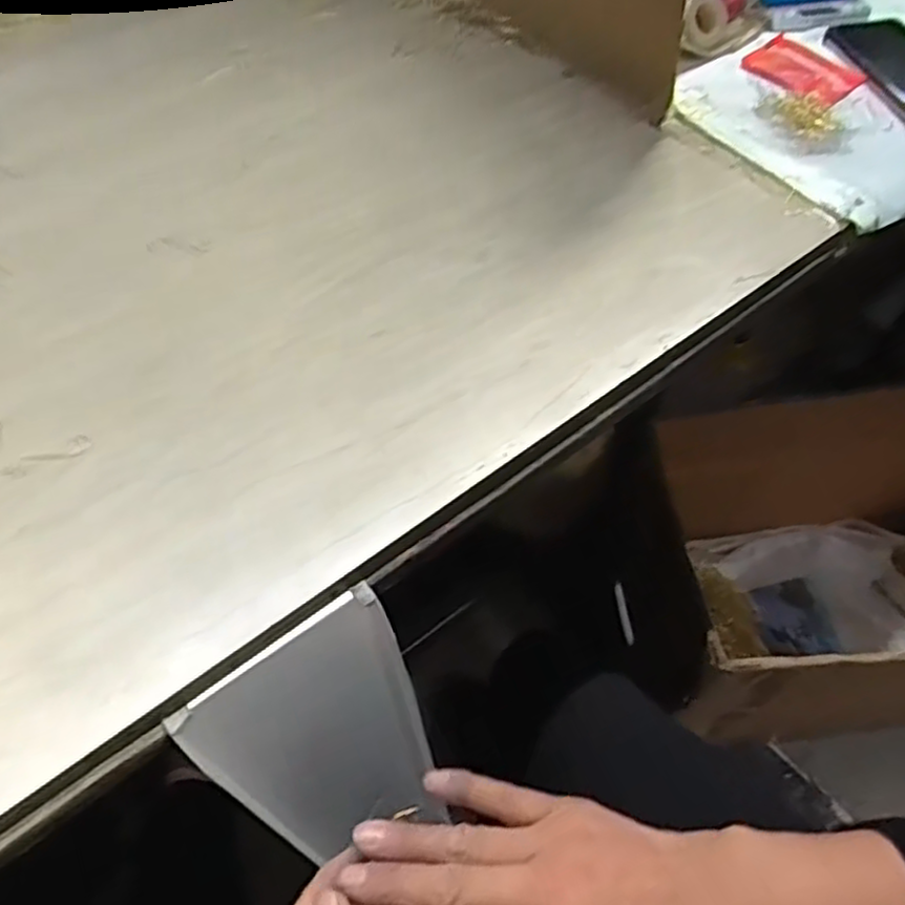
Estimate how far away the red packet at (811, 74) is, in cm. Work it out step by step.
Edges: (754, 50), (849, 94)
Actual size ~ 9.2 cm
Size in pixels = sqrt((849 - 754)**2 + (94 - 50)**2) = 105 px
Focal length ~ 760 px
Distance from the camera = focal length * actual size / size in pixels = 760 * 9.2 / 105 = 66.6 cm
